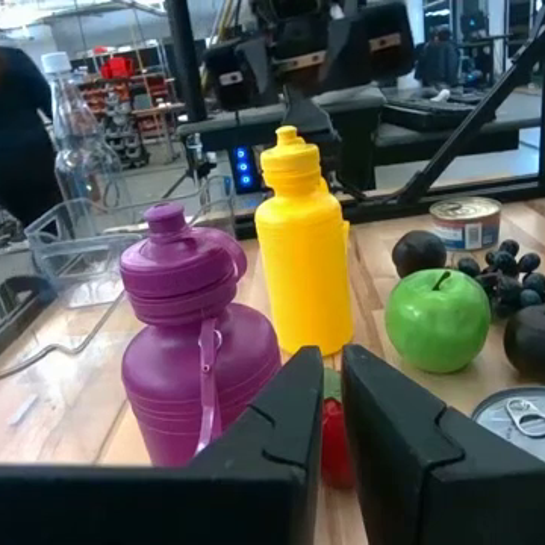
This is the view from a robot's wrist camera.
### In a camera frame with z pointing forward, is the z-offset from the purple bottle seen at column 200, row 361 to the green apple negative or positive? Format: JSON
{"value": "positive"}

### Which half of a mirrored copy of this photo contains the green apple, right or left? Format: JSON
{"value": "left"}

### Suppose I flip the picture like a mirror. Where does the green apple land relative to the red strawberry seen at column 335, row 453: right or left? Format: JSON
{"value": "left"}

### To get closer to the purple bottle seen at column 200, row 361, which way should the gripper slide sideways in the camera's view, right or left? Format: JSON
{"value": "left"}

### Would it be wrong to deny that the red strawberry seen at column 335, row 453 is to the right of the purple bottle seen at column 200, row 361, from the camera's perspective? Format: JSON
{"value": "yes"}

